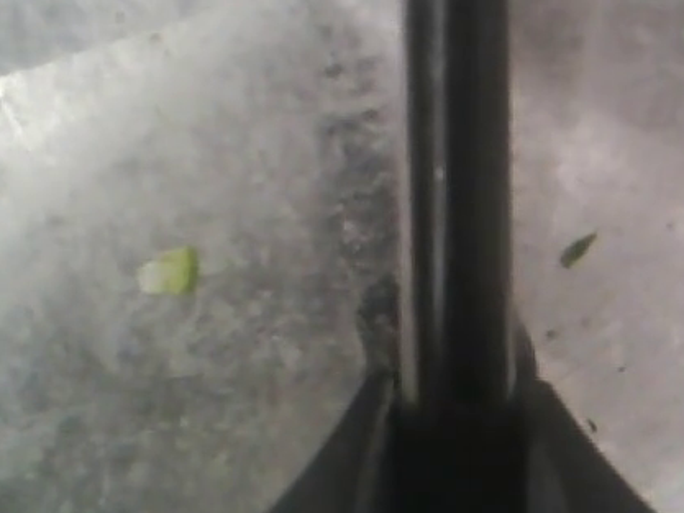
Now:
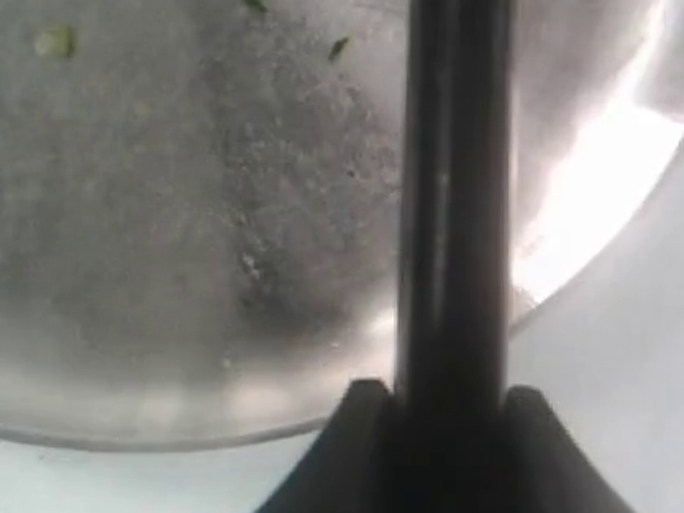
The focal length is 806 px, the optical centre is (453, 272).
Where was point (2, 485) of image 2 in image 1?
out of view
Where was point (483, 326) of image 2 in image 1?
moved
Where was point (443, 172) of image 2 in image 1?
moved
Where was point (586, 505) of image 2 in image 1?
on the gripper
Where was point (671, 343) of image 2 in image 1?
out of view
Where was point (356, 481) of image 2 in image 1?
on the gripper
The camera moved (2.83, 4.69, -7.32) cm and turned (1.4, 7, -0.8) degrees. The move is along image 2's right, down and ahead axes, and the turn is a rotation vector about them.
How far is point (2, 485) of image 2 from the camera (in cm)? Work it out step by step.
Match in image 1: out of view, so can't triangulate
Depth by eye ≈ 20.8 cm
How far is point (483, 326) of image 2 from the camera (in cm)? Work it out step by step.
Match in image 1: it moved, so can't triangulate
Depth by eye ≈ 11.3 cm
